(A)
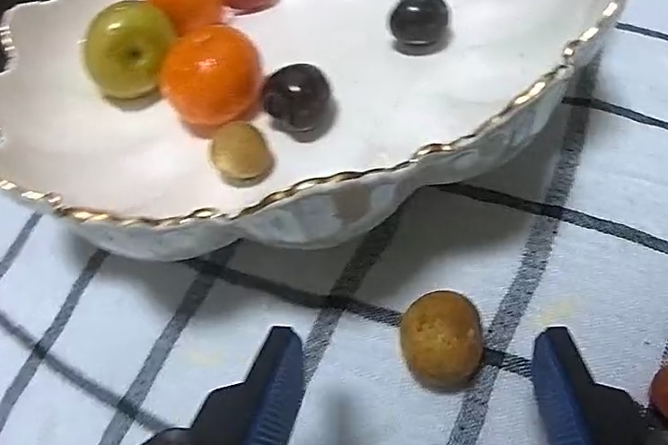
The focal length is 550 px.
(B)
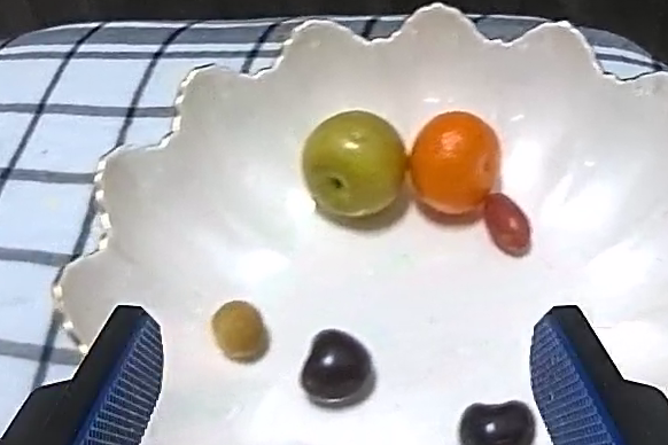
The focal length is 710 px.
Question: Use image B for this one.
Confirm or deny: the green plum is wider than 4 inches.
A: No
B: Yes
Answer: A

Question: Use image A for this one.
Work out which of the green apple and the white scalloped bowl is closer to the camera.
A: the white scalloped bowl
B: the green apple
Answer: A

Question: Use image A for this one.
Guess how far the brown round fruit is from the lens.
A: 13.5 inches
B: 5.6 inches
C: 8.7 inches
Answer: B

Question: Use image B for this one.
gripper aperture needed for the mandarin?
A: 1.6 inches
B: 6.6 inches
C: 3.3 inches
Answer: A

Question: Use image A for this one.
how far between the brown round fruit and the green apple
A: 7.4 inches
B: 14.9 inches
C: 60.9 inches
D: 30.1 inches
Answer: A

